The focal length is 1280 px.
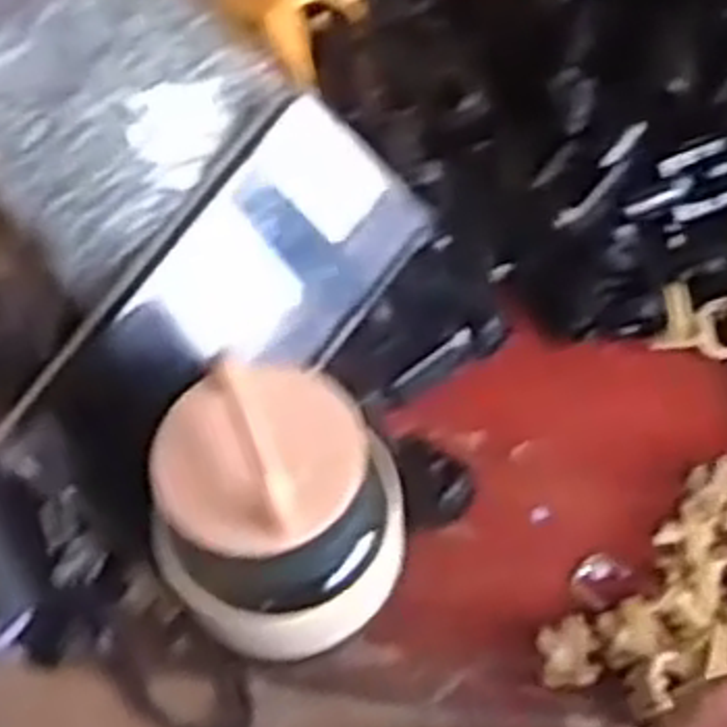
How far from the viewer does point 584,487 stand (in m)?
0.480

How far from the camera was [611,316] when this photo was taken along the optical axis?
1.652ft

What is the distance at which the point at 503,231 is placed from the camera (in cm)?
51.1

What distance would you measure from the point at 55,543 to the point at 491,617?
6.21 inches

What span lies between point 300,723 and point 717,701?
0.149 m

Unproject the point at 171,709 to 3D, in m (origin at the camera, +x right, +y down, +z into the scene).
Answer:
(-0.065, 0.118, 0.437)

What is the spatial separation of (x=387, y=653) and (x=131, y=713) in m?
0.090

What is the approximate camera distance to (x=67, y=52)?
47.2cm

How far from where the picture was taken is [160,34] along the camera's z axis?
0.467 m

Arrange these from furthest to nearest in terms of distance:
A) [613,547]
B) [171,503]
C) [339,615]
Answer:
[613,547] → [339,615] → [171,503]

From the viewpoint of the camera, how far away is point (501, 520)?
0.480 m

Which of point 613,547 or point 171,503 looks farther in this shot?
point 613,547

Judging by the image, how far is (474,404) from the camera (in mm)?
505

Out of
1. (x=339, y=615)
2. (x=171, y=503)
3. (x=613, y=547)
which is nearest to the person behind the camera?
(x=171, y=503)

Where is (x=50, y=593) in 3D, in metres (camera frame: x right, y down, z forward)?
(-0.108, 0.080, 0.453)

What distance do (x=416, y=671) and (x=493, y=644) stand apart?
3.0 centimetres

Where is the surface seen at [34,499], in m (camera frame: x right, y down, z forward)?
(-0.113, 0.048, 0.457)

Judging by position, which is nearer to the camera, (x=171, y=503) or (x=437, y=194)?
(x=171, y=503)

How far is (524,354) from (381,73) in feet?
0.408

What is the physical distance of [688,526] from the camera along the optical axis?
1.521 feet

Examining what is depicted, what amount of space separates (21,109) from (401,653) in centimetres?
23.0

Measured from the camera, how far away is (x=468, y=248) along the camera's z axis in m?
0.511
